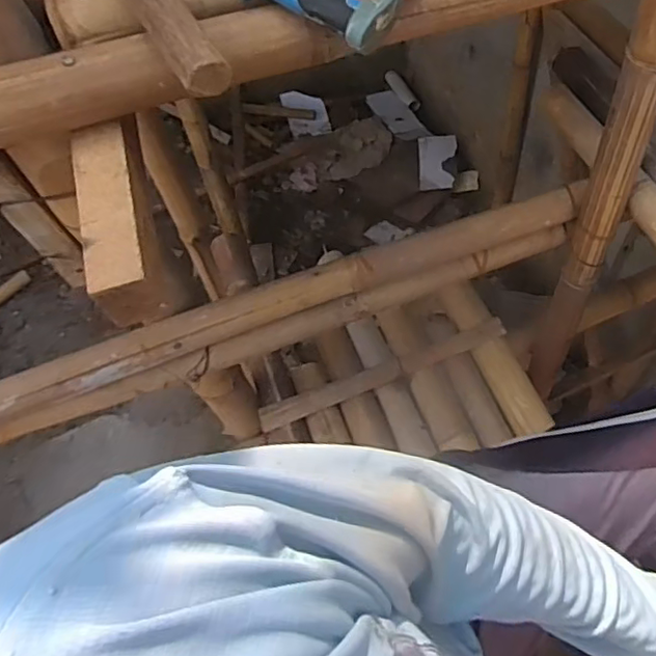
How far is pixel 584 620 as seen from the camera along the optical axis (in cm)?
46.2

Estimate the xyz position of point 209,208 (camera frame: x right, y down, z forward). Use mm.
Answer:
(-414, -455, 2238)

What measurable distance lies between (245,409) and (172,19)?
2.520ft

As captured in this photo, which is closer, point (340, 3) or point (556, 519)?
point (340, 3)

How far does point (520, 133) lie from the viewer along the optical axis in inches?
96.32

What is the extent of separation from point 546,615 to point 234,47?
0.467 meters

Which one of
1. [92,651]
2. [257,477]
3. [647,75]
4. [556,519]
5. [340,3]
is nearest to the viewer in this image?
[92,651]

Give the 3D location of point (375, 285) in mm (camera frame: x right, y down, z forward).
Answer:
(67, -62, 798)

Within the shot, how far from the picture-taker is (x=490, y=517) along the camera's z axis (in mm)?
413

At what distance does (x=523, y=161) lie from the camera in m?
2.547

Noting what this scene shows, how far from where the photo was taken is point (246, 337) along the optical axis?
81.2 cm

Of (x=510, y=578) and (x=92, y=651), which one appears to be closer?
(x=92, y=651)

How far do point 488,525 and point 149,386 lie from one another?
518 mm

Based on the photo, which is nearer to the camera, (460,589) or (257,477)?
(257,477)

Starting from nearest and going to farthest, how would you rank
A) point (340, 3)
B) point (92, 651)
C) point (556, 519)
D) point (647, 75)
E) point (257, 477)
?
point (92, 651) → point (257, 477) → point (340, 3) → point (556, 519) → point (647, 75)

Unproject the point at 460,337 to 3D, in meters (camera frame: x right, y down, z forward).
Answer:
(0.250, 0.009, 1.114)

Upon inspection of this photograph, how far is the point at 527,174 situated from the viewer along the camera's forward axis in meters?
2.565

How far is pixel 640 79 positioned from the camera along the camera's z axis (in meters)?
0.547

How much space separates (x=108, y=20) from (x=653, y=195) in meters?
0.644

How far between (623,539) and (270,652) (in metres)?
0.466

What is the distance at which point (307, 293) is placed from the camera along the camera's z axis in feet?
2.535

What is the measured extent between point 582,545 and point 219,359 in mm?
497

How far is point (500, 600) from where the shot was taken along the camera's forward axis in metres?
0.438
